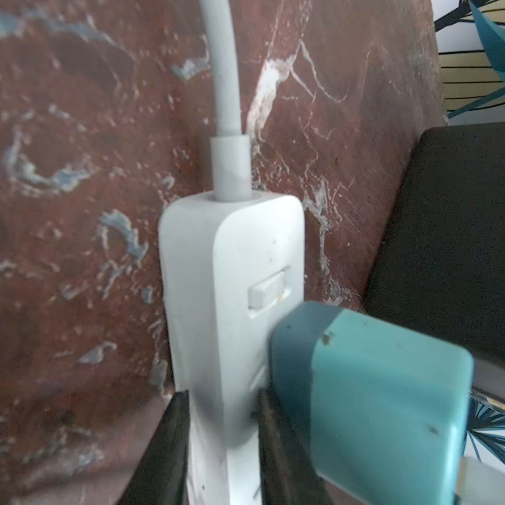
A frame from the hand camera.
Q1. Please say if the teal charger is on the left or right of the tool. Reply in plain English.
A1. Easy: right.

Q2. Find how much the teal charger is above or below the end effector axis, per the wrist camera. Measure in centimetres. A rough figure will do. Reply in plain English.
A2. 2 centimetres up in the tool frame.

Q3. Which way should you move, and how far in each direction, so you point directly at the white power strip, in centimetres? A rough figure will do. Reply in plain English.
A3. The offset is 0 centimetres right and 5 centimetres up.

